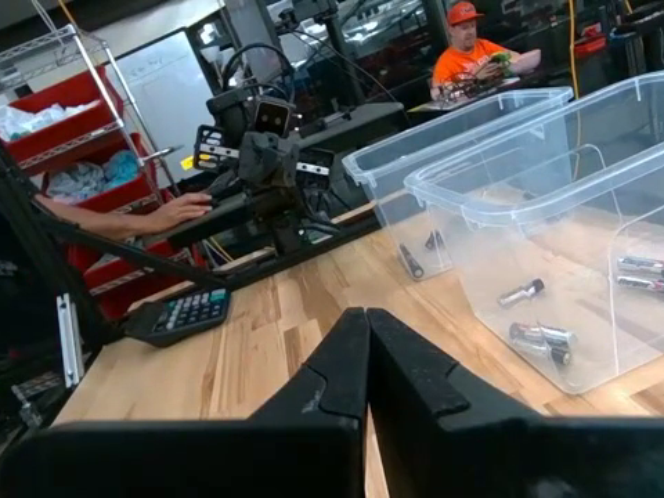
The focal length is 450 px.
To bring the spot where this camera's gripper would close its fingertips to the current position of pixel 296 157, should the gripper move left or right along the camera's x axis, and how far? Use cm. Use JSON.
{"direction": "left", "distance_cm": 5.6}

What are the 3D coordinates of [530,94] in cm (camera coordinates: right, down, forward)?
(24.0, -18.7, 54.6)

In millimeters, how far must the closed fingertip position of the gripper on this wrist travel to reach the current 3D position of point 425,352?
30

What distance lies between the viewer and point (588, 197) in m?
0.25

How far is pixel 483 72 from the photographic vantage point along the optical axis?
2841 mm

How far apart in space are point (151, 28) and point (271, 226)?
8.946 ft

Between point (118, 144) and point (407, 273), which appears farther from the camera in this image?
point (118, 144)

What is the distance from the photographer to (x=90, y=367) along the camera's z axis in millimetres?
695

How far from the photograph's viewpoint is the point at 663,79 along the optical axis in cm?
39.5

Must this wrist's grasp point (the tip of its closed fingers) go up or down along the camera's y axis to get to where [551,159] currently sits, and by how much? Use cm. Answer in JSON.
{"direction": "up", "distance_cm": 10.3}

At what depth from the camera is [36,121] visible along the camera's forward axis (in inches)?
85.23

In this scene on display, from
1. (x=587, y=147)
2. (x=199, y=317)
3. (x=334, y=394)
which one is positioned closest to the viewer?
(x=334, y=394)

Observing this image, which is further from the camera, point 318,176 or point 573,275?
point 318,176

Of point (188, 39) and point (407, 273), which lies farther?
point (188, 39)

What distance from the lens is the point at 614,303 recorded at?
11.08 inches

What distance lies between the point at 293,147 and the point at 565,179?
0.32 metres

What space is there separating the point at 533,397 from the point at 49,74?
3.00 m

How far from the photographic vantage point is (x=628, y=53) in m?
2.50

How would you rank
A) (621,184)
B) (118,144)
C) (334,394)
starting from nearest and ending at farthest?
(334,394), (621,184), (118,144)

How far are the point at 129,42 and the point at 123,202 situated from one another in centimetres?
125.5

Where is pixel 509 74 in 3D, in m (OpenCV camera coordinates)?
(1.040, -1.024, 2.643)

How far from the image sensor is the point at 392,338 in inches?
3.41

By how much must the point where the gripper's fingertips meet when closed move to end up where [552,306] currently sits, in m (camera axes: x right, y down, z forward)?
(0.126, 0.017, 0.169)

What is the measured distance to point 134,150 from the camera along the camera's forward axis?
2.24m

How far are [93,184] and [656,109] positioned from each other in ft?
7.92

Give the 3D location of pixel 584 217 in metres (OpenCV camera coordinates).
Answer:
(0.142, -0.017, 0.254)

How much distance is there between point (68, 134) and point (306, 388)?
252.3 cm
